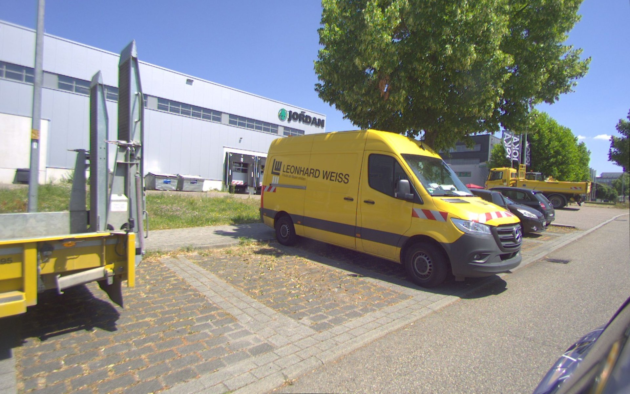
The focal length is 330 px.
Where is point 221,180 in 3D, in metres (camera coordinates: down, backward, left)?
(-1.37, -35.21, 9.63)

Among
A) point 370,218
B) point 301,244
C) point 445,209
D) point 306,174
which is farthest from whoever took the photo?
point 301,244

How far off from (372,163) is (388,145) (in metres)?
0.44

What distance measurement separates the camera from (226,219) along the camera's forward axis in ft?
33.4

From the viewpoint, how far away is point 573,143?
38.4m

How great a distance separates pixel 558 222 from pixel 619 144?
1021 inches

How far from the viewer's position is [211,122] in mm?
34199

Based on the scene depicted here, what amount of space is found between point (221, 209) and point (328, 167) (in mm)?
6720

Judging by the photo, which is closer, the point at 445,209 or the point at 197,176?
the point at 445,209

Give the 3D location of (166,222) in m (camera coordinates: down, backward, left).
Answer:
(0.77, -9.11, 4.02)

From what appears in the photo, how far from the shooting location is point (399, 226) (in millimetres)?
5481

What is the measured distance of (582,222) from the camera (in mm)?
14376

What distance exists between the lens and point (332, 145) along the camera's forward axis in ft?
22.4

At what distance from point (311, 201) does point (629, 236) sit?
11318mm

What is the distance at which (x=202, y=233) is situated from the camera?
319 inches

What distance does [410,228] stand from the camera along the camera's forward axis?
17.4 ft

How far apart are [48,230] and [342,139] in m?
5.03

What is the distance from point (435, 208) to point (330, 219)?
2.26 m

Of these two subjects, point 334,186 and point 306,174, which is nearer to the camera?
point 334,186

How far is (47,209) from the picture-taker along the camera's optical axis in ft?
14.7

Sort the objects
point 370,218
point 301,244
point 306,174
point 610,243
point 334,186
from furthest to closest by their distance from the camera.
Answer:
point 610,243, point 301,244, point 306,174, point 334,186, point 370,218

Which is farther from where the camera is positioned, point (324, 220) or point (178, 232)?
point (178, 232)

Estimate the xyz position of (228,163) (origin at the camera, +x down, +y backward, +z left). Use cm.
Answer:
(-309, -3498, 884)
